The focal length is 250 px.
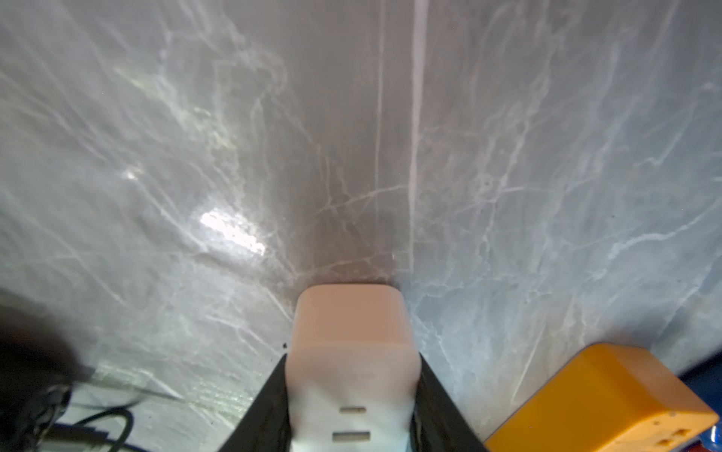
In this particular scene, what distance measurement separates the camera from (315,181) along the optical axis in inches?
2.87

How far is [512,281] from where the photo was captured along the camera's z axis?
100 mm

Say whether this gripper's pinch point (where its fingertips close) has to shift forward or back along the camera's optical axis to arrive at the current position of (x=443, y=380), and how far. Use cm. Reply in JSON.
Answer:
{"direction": "forward", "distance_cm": 3.5}

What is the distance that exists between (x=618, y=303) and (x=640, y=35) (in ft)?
0.349

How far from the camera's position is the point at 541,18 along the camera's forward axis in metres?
0.060

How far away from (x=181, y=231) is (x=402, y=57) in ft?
0.250

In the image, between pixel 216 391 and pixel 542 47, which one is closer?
pixel 542 47

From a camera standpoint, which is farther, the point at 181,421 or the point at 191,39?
the point at 181,421

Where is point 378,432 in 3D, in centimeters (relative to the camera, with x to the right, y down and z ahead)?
(0.8, 5.9, 7.5)

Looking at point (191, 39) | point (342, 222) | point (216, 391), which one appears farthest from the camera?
point (216, 391)

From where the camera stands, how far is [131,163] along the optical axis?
65 mm

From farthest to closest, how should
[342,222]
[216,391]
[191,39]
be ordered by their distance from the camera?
[216,391], [342,222], [191,39]

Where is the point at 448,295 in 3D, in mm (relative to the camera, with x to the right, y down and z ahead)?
(38, 27, 99)

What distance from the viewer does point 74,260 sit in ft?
0.251

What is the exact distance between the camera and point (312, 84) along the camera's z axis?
61 millimetres

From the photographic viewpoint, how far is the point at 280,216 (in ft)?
0.252

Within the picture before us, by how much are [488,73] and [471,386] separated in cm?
14.3

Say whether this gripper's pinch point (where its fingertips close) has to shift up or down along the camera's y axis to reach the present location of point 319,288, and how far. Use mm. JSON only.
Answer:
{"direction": "up", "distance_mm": 29}

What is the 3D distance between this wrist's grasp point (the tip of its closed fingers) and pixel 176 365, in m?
0.073

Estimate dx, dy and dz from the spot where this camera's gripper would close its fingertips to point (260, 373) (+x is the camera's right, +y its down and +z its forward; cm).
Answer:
(-4.1, 1.2, 1.7)

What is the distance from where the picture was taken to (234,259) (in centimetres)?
8.2

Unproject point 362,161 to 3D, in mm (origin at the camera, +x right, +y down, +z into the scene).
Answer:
(3, -16, 72)

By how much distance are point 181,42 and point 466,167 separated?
77 mm

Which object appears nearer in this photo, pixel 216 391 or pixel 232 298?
pixel 232 298

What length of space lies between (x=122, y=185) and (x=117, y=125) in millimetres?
15

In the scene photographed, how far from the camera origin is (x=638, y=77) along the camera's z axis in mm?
69

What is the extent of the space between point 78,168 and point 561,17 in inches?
4.90
